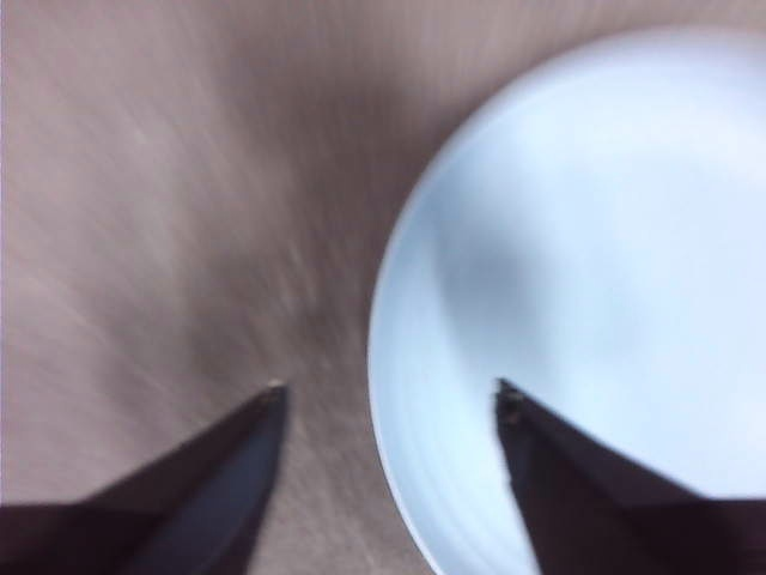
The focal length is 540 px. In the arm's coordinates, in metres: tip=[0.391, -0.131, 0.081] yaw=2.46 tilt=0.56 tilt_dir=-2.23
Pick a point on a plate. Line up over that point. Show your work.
Plate: at (599, 301)
Going straight down, the gripper lands at: (395, 399)
Offset right in the image ≈ 0.076 m
Offset up in the image ≈ 0.036 m
Image right, in the arm's axes = (cos(yaw), sin(yaw)) = (cos(2.46), sin(2.46)) = (-0.777, 0.630)
Image up, in the arm's axes = (-sin(yaw), cos(yaw)) = (-0.630, -0.777)
Move = offset right × image right + offset up × image up = 0.076 × (-0.777, 0.630) + 0.036 × (-0.630, -0.777) = (-0.082, 0.020) m
Goal = tip + move = (0.391, -0.131) + (-0.082, 0.020) = (0.309, -0.111) m
Distance to move = √((-0.082)² + 0.020²) = 0.084 m
Lined up already (within 0.02 m)? 0.084 ≥ 0.02, so no
